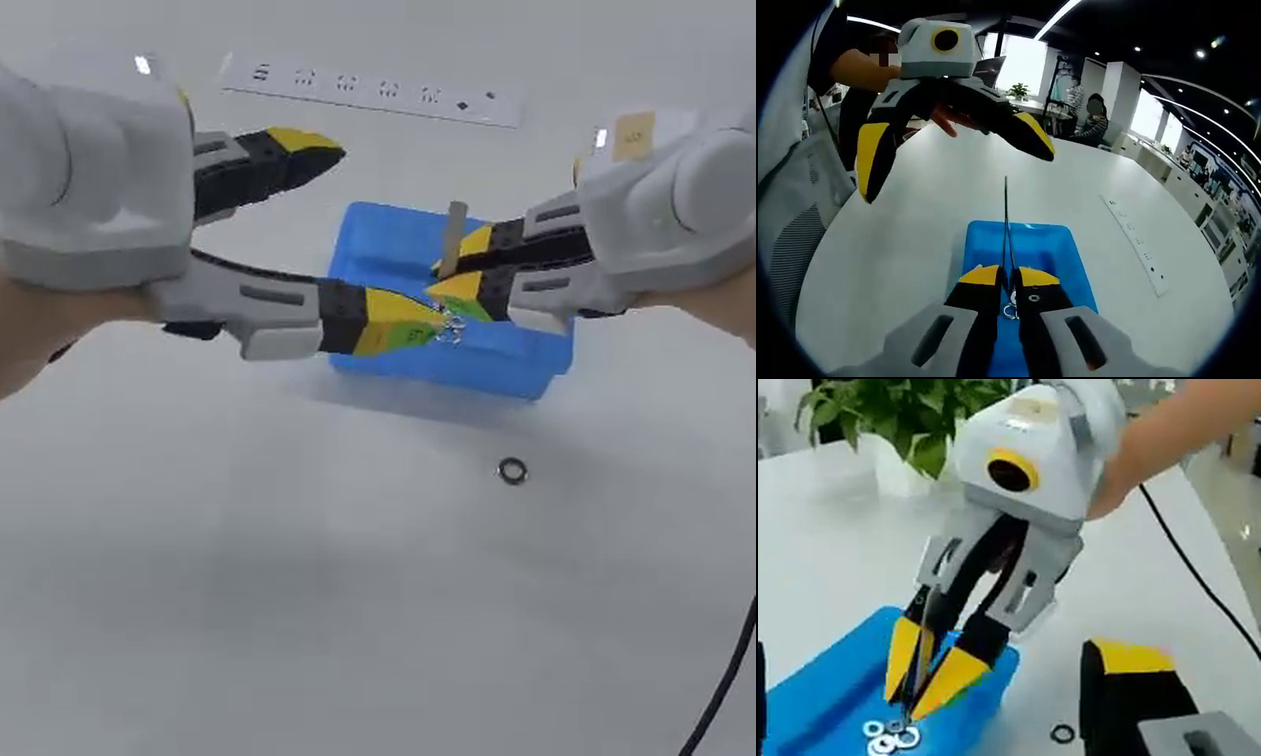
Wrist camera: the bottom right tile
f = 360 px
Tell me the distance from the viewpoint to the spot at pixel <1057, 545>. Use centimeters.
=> 20.0 centimeters.
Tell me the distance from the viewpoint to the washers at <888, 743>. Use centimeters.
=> 22.3 centimeters.
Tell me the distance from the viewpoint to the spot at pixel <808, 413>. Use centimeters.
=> 51.2 centimeters.
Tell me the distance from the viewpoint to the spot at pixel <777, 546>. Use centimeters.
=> 43.7 centimeters.
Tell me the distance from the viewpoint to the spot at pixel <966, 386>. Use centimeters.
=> 54.8 centimeters.
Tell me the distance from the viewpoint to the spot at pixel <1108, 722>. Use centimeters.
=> 8.3 centimeters.
